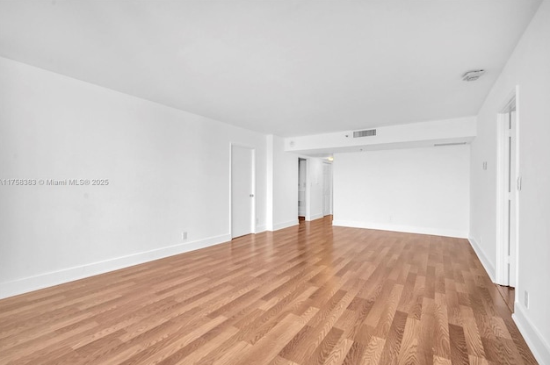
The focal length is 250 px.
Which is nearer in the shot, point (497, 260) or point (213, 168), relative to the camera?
point (497, 260)

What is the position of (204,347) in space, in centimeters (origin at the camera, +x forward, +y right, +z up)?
(188, -54, -126)

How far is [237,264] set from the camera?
12.7 ft

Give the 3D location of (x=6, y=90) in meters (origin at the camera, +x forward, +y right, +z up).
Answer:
(2.77, -2.98, 1.02)

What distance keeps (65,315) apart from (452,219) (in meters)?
7.26

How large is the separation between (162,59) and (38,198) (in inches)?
88.5

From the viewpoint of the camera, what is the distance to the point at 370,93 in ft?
12.0

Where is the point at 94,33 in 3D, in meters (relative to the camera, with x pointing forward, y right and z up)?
(2.25, -1.64, 1.35)

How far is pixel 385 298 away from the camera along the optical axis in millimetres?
2689

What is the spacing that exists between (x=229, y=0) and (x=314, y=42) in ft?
2.92

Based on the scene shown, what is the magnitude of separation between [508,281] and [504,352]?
66.1 inches

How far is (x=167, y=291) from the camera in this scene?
2908mm

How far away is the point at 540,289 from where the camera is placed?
1.73 meters

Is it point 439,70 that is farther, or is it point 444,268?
point 444,268

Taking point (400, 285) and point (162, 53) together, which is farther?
point (400, 285)

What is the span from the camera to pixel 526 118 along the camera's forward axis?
203 cm

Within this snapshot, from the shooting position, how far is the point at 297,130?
6.20 m

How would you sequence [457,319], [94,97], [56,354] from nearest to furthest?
[56,354], [457,319], [94,97]

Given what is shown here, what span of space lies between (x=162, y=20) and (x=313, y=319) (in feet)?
9.58

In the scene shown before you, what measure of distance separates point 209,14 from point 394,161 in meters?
6.10

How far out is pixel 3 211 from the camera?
2.74 m

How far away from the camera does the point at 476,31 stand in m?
2.15

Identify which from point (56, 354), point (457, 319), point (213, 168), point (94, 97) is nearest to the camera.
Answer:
point (56, 354)
